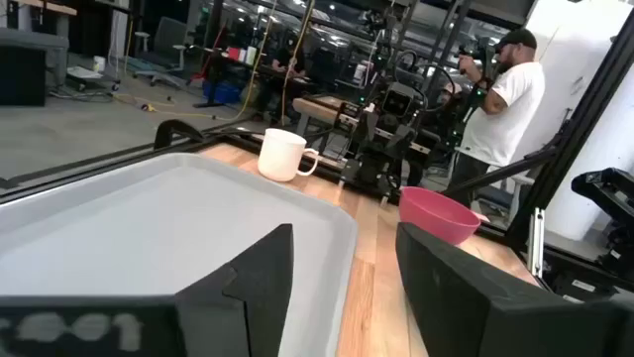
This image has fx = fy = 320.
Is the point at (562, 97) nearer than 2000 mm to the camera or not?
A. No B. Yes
A.

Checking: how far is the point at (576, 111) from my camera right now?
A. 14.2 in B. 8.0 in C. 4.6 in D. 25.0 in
D.

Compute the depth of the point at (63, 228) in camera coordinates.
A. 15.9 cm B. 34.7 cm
B.

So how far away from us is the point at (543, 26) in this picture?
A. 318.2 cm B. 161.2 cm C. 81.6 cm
A.

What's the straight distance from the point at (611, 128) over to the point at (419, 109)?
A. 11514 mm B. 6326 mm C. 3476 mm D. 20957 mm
C.

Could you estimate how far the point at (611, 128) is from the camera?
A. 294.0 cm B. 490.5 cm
A.

